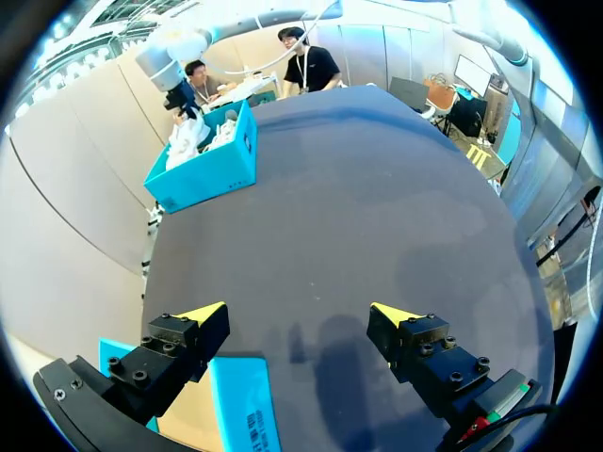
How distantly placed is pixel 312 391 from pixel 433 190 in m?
0.471

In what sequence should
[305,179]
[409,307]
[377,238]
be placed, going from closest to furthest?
[409,307], [377,238], [305,179]

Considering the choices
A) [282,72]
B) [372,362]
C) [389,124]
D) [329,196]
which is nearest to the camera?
[372,362]

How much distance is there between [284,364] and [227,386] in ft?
0.347

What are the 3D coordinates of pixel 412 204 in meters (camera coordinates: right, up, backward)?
(0.239, 0.055, -0.374)

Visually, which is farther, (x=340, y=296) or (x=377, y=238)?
(x=377, y=238)

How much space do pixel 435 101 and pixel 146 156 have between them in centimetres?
298.4

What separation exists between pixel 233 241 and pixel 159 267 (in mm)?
233

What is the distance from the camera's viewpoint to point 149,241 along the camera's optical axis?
1578 millimetres

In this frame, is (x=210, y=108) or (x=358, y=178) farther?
(x=210, y=108)

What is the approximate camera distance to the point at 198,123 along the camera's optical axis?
52.6 cm

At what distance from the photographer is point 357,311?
0.947 ft

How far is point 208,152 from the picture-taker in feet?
1.301

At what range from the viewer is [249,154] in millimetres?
502

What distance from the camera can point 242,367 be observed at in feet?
0.837

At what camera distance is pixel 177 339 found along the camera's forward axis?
6.0 centimetres

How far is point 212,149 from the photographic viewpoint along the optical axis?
1.294ft

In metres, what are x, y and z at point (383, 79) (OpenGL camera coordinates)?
(0.944, 1.694, -1.604)

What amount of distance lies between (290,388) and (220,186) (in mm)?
482

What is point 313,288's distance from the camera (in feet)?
1.066

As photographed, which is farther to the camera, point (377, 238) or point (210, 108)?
point (210, 108)

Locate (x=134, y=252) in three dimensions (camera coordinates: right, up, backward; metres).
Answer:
(-1.428, -0.191, -1.277)

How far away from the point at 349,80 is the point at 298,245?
2.074 meters
